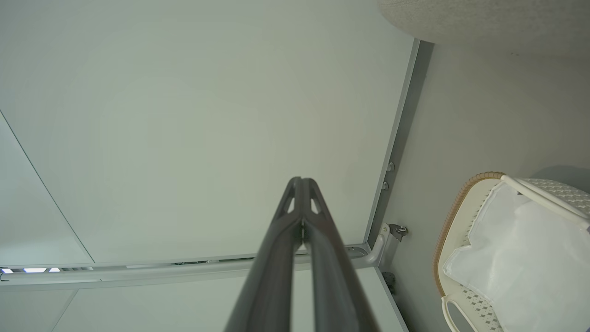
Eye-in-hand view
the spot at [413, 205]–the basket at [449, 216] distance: 0.364 meters
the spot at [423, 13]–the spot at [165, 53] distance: 0.587 meters
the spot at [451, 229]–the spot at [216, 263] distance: 0.843 meters
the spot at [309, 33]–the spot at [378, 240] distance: 0.735 meters
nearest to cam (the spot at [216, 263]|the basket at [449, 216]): the basket at [449, 216]
